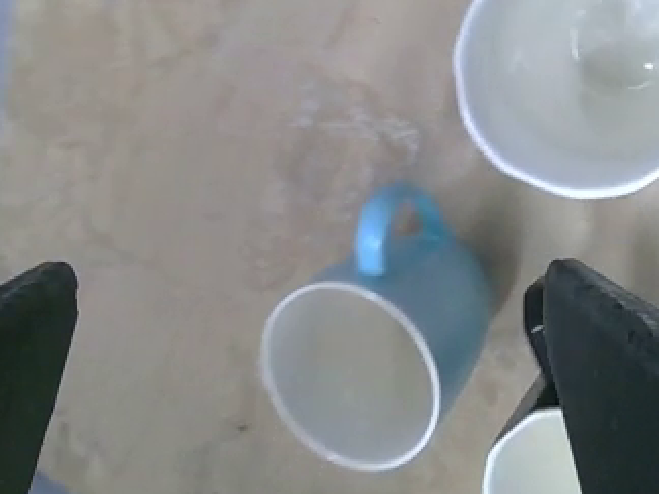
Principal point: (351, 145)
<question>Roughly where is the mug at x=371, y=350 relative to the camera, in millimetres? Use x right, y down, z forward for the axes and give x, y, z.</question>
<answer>(9, 95, 367)</answer>
